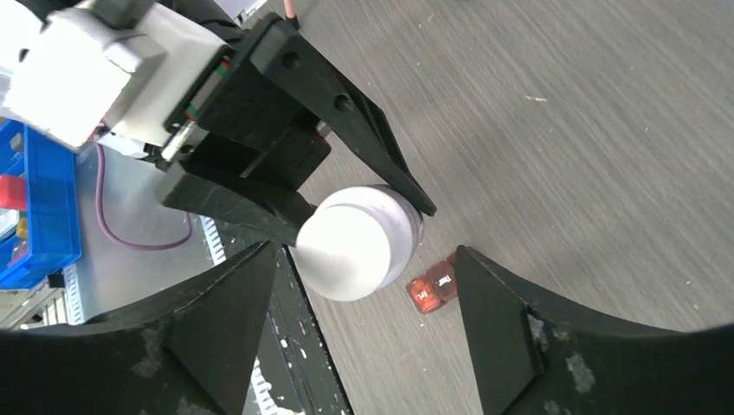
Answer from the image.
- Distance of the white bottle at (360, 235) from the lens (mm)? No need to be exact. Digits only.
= 146
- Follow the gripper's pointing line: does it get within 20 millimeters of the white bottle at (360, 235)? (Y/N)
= Y.
